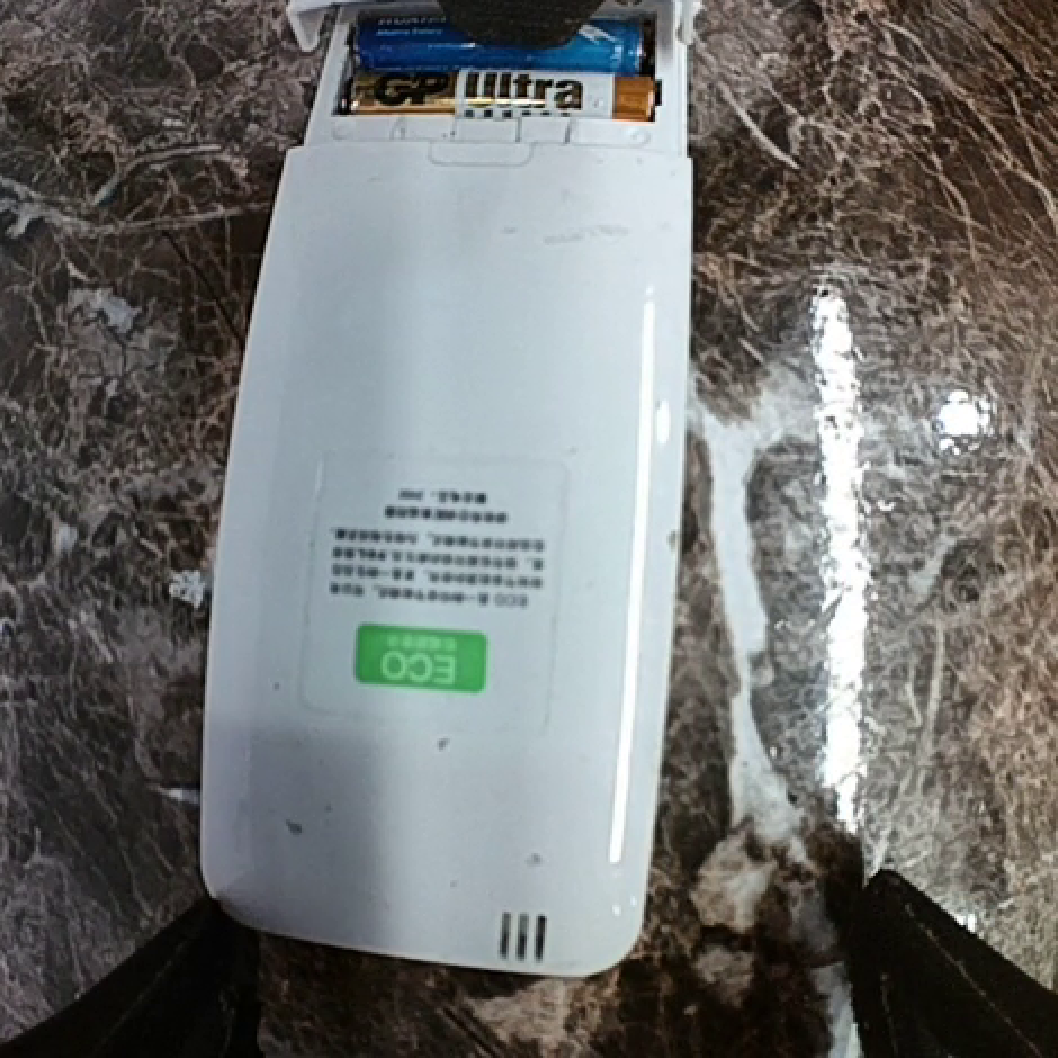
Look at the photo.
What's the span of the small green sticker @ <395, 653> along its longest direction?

1.5 centimeters

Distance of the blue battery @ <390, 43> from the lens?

9.6 centimeters

